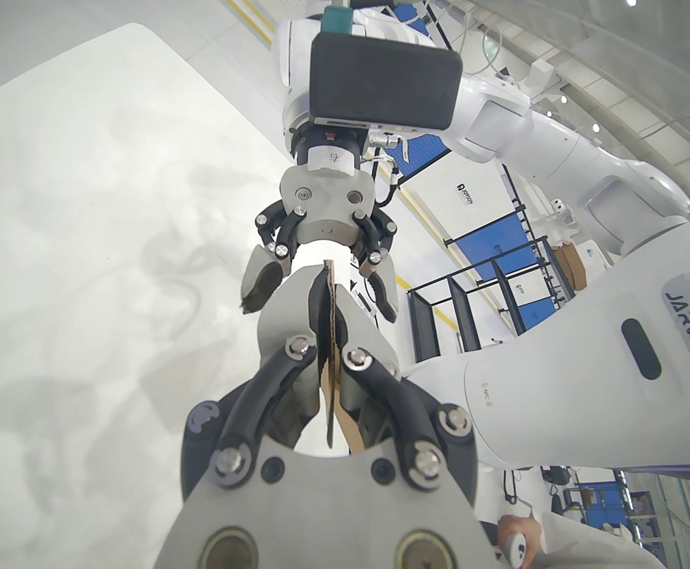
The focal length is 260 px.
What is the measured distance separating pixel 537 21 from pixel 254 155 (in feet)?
21.82

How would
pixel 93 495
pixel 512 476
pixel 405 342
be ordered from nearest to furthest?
pixel 93 495, pixel 405 342, pixel 512 476

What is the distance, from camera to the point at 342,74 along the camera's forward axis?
0.10 metres

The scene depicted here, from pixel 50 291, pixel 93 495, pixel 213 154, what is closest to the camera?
pixel 93 495

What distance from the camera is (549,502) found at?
296.3 cm

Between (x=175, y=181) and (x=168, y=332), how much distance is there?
214mm

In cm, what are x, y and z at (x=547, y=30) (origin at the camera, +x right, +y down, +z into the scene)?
(368.0, -435.3, 380.0)

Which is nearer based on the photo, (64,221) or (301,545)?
(301,545)

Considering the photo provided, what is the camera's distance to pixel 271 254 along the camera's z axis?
0.18m

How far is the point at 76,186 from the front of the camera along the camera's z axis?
258 mm

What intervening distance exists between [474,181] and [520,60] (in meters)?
3.38

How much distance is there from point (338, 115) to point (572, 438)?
0.47 m

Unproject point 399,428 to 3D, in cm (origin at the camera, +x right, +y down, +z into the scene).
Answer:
(1.8, 3.6, 6.6)

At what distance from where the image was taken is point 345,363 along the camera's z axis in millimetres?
87

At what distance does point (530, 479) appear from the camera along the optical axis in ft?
9.33

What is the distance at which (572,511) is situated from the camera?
304.2cm

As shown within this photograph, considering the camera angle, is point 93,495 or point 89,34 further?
point 89,34

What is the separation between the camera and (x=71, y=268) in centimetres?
23.3

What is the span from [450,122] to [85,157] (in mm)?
376

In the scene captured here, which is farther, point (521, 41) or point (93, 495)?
point (521, 41)

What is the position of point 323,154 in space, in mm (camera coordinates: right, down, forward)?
(-5, -102, 196)

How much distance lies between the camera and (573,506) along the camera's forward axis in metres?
3.06

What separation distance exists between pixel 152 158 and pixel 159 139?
4.0cm
